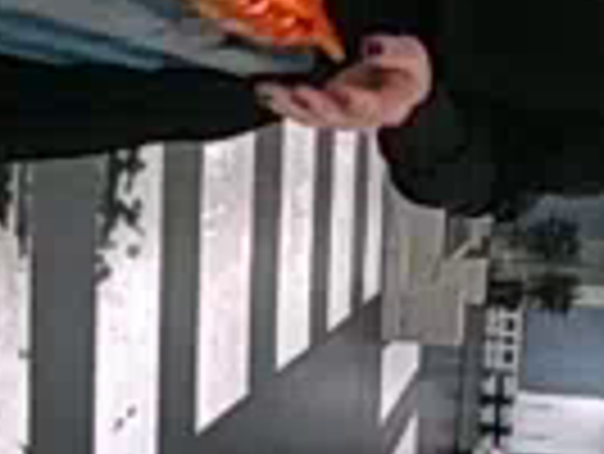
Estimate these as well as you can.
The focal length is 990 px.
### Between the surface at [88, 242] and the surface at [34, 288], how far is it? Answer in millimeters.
about 259 mm

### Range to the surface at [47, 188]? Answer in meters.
about 2.320 m

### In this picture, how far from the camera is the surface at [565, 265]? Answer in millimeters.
about 13379 mm

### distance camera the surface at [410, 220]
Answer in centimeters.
about 711.9 cm

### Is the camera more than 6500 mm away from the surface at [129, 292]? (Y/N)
N

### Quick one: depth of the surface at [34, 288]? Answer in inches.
about 90.7 in

